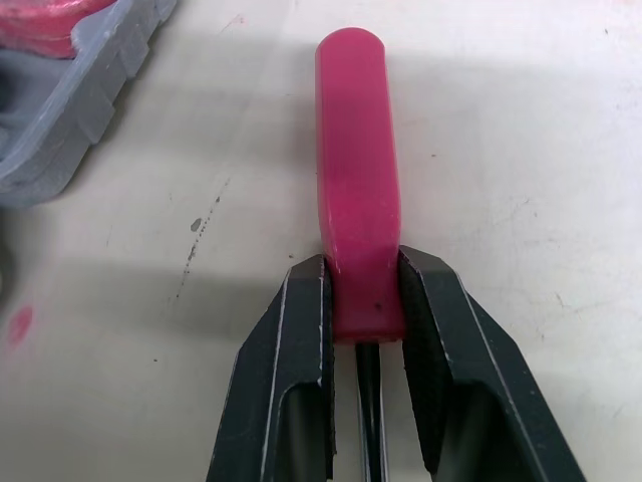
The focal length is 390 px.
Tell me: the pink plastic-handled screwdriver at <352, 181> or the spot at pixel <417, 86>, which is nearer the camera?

The pink plastic-handled screwdriver at <352, 181> is closer to the camera.

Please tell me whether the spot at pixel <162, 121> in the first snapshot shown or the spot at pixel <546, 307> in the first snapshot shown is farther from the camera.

Looks like the spot at pixel <162, 121> in the first snapshot shown.

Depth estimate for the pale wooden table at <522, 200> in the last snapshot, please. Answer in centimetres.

About 11.4 cm.

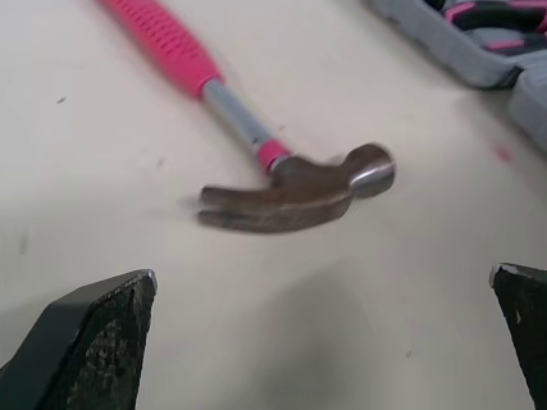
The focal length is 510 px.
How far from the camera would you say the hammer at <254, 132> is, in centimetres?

Maybe 19.0 cm.

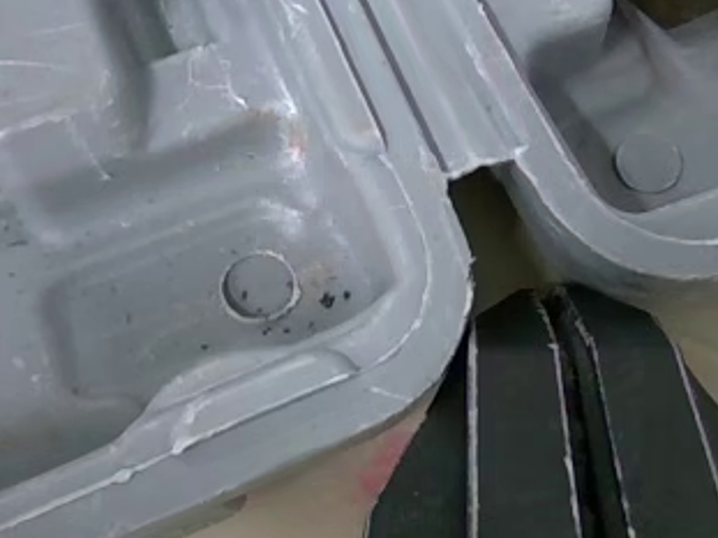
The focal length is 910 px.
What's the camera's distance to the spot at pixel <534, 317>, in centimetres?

Close to 8.9 cm.

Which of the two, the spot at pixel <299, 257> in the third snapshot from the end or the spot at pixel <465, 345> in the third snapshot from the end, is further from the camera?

That's the spot at pixel <299, 257> in the third snapshot from the end.

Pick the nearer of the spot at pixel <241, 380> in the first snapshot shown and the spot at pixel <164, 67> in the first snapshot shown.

The spot at pixel <241, 380> in the first snapshot shown sits closer.

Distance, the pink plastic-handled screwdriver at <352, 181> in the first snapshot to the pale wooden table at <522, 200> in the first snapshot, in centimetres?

Roughly 5.5 cm.

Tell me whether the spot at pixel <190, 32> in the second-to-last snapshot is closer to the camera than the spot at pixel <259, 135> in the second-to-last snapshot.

No.

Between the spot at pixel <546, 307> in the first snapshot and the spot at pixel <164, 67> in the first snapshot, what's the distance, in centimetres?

Looks like 13.9 cm.

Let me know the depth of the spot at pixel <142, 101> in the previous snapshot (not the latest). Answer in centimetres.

20.2 cm from the camera.

